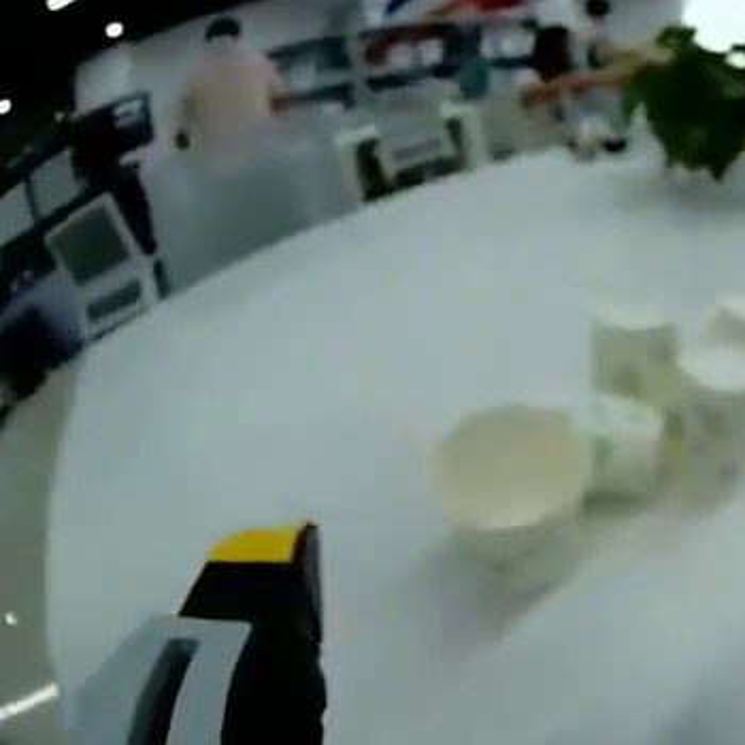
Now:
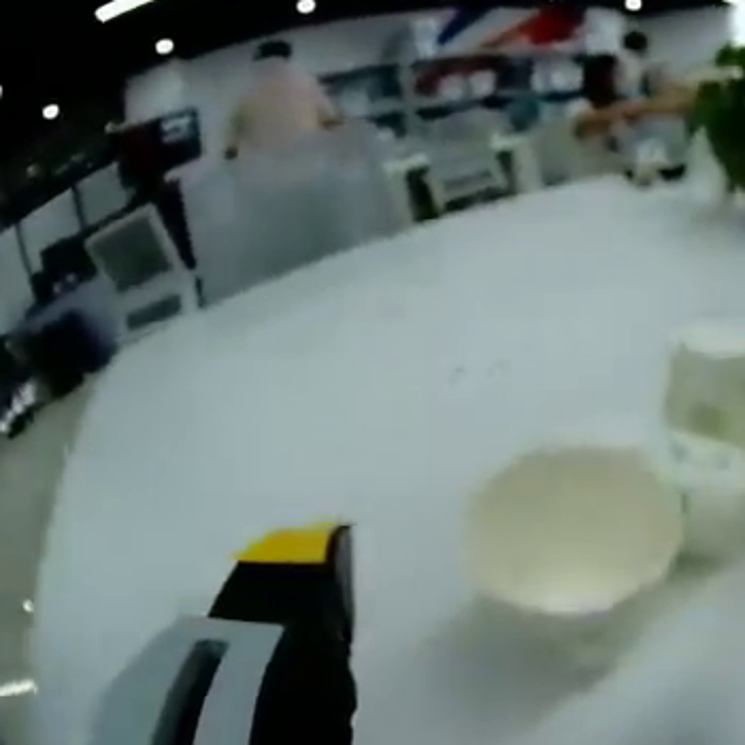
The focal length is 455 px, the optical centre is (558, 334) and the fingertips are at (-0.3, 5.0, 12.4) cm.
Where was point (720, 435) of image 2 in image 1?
[638, 395]
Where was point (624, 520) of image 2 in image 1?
[552, 462]
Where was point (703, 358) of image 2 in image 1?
[621, 331]
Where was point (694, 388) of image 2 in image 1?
[616, 356]
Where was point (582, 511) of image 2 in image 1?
[520, 457]
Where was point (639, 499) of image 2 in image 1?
[564, 446]
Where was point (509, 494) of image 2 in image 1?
[464, 446]
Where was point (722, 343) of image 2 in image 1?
[636, 318]
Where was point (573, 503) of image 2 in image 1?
[513, 450]
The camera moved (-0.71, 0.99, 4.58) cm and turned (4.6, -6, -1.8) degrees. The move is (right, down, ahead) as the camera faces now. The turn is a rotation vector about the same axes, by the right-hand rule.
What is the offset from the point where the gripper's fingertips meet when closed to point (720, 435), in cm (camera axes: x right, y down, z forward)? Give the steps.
Same point in image 1: (638, 395)
Lens distortion: too large to triangulate
Depth by eye: about 22.9 cm
Right of the camera: about 8.7 cm
Down from the camera: about 5.4 cm
Offset = (right, down, depth) - fingertips = (8.7, 5.4, 22.9) - (-0.3, 5.0, 12.4) = (9.0, 0.4, 10.5) cm
Between the fingers? no
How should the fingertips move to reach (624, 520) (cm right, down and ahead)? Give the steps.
Same point in image 1: (552, 462)
Lens distortion: too large to triangulate
Depth by eye: about 14.6 cm
Right of the camera: about 2.3 cm
Down from the camera: about 6.4 cm
Offset = (right, down, depth) - fingertips = (2.3, 6.4, 14.6) - (-0.3, 5.0, 12.4) = (2.6, 1.4, 2.2) cm
Between the fingers? no
